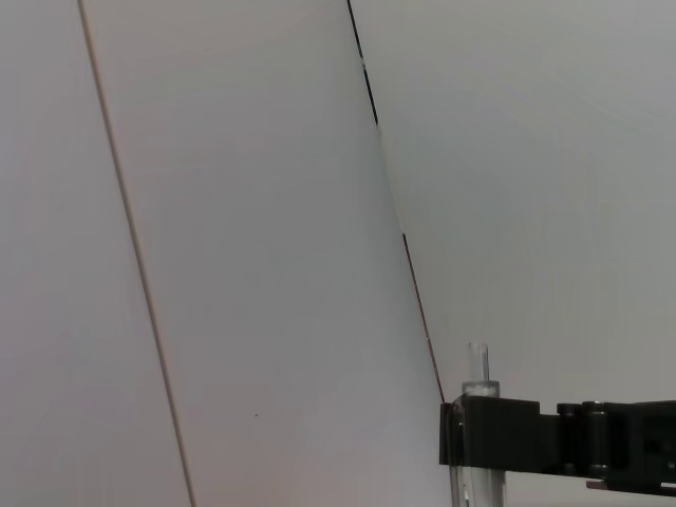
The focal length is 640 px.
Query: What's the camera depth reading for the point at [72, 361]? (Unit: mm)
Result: 364mm.
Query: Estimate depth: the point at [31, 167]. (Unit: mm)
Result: 368mm.
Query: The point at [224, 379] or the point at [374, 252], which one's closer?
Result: The point at [224, 379].
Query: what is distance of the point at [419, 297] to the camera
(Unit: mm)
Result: 757mm.
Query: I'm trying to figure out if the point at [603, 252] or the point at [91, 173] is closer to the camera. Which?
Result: The point at [91, 173].
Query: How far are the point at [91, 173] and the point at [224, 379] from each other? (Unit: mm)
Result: 168mm.
